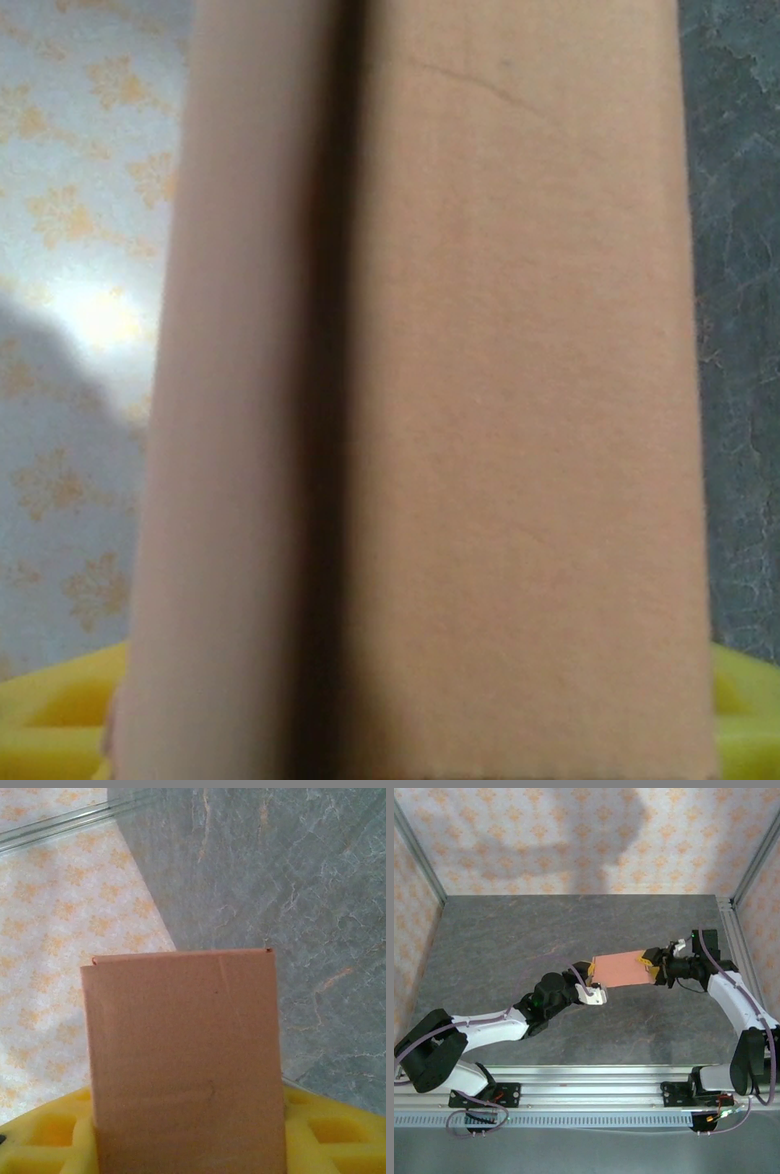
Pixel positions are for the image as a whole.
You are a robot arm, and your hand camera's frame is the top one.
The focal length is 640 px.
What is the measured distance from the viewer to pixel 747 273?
267 mm

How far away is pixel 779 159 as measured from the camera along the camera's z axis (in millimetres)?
271

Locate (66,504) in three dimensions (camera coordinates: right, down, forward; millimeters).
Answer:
(-258, 91, 500)

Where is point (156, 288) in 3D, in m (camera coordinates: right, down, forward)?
(-0.207, -0.090, 0.563)

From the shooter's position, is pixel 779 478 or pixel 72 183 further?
pixel 72 183

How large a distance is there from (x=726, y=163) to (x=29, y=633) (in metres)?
0.55

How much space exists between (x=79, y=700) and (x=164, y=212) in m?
0.57

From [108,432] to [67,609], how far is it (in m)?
0.14

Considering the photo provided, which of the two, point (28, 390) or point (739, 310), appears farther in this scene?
point (28, 390)

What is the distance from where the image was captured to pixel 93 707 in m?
0.07

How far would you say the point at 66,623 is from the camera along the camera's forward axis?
1.594 ft

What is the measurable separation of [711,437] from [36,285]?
1.650ft

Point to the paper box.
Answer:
(515, 406)

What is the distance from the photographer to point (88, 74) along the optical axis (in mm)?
563

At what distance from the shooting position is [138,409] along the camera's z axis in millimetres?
539

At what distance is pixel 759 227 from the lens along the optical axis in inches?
10.60

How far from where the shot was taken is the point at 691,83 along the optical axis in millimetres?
334

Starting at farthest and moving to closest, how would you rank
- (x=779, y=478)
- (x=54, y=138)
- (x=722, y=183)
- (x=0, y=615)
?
(x=54, y=138) > (x=0, y=615) > (x=722, y=183) > (x=779, y=478)
